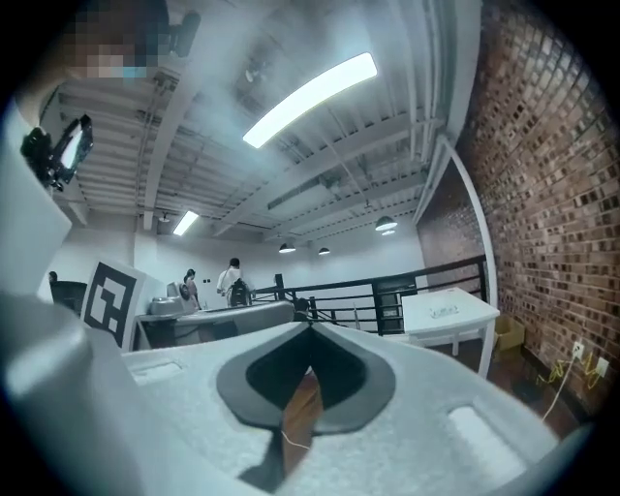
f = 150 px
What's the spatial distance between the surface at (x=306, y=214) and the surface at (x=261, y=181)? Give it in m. Estimated: 2.06 m.
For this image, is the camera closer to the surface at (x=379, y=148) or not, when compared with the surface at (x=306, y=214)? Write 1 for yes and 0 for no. 1
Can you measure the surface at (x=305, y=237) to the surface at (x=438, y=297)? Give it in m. That's roughly 5.88 m.
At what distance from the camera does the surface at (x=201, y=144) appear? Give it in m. Roughly 1.41 m.
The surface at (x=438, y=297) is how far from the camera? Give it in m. It's 1.06 m away.
